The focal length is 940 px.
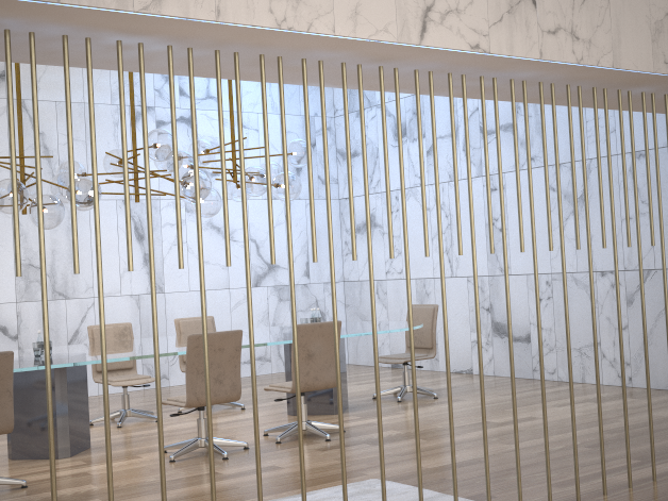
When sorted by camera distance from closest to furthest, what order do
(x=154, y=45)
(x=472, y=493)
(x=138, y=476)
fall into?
1. (x=154, y=45)
2. (x=472, y=493)
3. (x=138, y=476)

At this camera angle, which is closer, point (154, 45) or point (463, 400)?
point (154, 45)

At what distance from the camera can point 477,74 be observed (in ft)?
17.9

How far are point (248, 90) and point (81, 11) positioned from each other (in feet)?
32.4

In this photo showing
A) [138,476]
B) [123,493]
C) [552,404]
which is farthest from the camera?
[552,404]

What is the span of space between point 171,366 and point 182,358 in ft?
7.91

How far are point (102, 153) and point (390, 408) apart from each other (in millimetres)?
5226

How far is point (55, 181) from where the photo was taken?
8.24 metres

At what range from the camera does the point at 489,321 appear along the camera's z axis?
11.9 metres

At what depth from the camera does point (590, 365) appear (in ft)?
35.0

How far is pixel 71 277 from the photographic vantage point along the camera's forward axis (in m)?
11.8

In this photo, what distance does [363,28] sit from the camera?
4.43 metres

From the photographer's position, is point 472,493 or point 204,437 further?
point 204,437

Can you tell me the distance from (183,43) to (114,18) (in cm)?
52

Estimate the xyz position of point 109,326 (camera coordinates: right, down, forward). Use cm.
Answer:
(-236, 79, 980)

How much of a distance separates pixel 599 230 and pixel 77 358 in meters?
5.95

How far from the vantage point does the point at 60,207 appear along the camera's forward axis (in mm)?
7361

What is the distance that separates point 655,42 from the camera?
577cm

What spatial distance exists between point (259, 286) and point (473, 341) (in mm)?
3186

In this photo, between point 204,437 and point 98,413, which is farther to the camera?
point 98,413

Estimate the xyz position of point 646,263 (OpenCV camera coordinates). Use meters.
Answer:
(3.27, 0.13, 10.07)

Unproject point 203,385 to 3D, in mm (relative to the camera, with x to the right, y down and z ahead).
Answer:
(-1022, 1058, 7354)

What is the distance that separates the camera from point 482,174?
11922 millimetres
